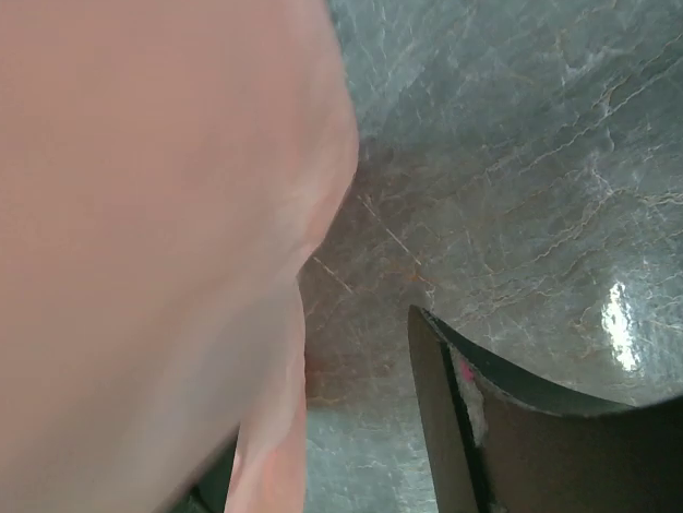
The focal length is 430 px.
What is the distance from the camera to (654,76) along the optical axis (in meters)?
0.219

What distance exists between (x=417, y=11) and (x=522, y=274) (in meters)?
0.216

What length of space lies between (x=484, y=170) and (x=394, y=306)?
0.450ft

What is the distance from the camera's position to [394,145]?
0.357m

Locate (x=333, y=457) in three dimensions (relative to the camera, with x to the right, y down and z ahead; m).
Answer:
(-0.009, 0.214, 0.452)

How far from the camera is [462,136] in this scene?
0.307 meters

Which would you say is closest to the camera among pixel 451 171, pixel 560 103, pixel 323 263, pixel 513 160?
pixel 560 103

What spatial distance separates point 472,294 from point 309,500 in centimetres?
34.2

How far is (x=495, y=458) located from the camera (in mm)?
73

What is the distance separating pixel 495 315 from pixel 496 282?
24mm

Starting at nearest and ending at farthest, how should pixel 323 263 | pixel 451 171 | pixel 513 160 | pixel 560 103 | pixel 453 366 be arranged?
pixel 453 366 → pixel 560 103 → pixel 513 160 → pixel 451 171 → pixel 323 263

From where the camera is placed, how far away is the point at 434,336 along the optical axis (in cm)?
11.2

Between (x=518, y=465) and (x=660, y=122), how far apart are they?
229mm

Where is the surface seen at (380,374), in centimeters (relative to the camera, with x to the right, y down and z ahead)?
(3.5, 10.8, 38.9)

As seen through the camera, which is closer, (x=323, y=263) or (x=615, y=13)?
(x=615, y=13)

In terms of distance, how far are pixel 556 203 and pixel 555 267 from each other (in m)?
0.039

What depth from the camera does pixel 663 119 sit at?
0.711 ft

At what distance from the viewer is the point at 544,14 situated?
0.257m

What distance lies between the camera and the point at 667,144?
0.710 feet

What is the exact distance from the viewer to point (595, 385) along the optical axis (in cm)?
25.0

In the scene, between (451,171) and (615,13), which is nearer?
(615,13)

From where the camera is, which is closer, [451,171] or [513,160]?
[513,160]

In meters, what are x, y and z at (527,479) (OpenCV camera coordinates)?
(0.028, 0.033, 0.063)
